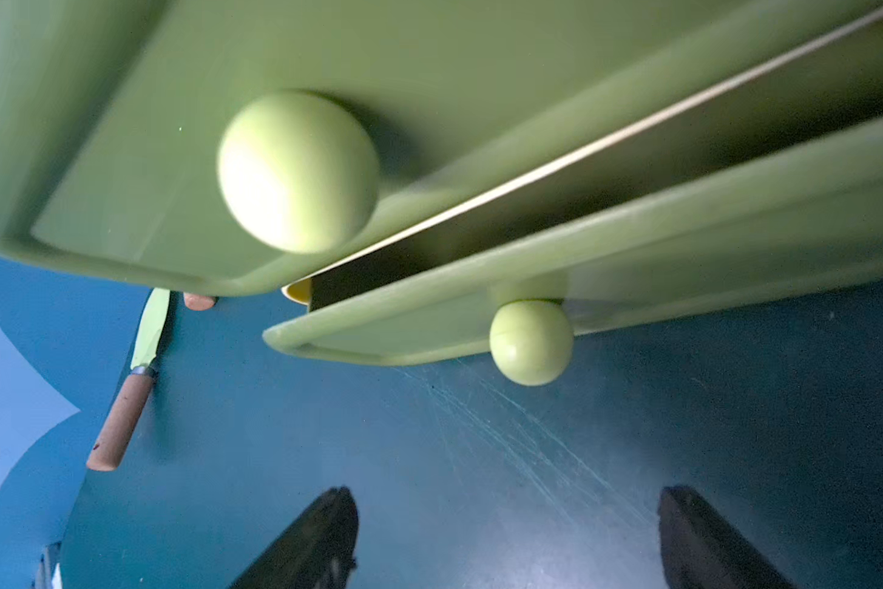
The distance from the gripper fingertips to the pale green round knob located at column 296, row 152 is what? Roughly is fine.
8 centimeters

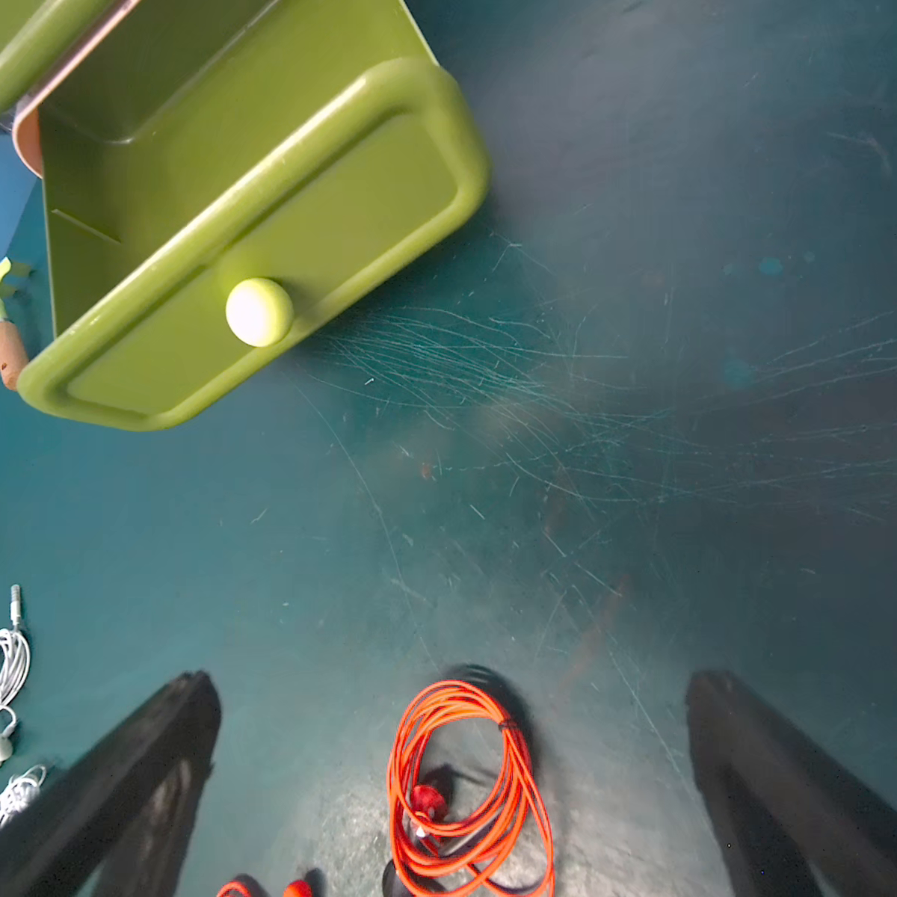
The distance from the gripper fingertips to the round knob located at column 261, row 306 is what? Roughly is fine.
15 centimeters

